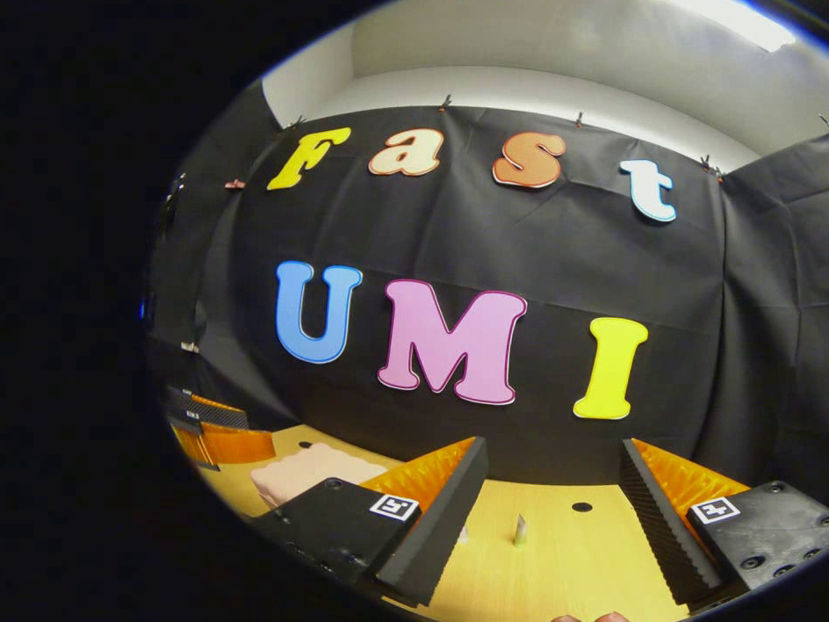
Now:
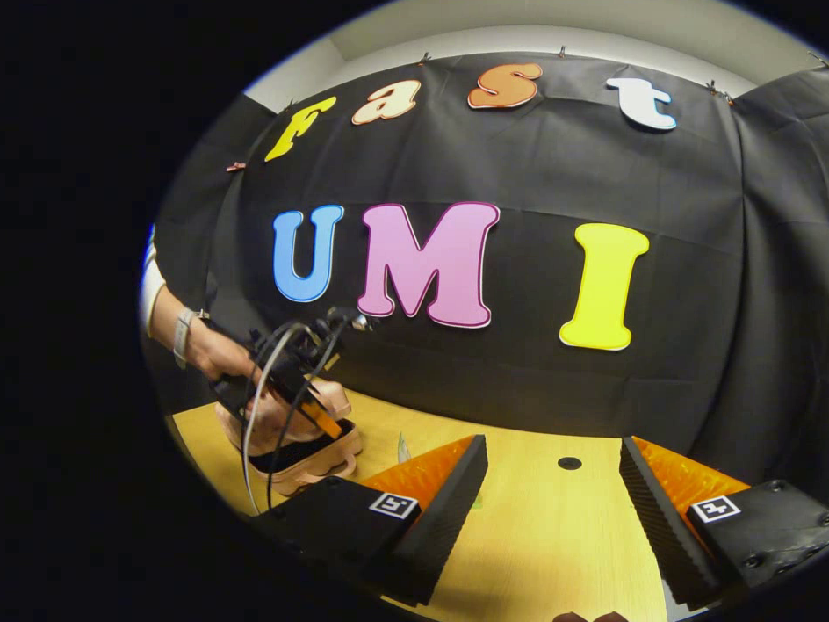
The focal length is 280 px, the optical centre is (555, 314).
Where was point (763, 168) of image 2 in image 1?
[743, 253]
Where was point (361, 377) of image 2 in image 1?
[376, 438]
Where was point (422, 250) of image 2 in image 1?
[451, 333]
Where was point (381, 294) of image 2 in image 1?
[405, 369]
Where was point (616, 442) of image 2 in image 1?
[615, 490]
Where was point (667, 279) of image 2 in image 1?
[660, 360]
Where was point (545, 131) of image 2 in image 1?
[566, 220]
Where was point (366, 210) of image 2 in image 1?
[389, 282]
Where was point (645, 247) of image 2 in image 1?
[644, 336]
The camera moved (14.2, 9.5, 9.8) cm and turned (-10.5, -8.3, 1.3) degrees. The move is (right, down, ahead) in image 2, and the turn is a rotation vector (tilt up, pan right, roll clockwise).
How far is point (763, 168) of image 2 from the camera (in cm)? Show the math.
Match in image 1: (743, 253)
Lens distortion: too large to triangulate
Depth by eye ≈ 50.6 cm
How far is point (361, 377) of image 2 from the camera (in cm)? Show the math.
Match in image 1: (376, 438)
Lens distortion: too large to triangulate
Depth by eye ≈ 66.3 cm
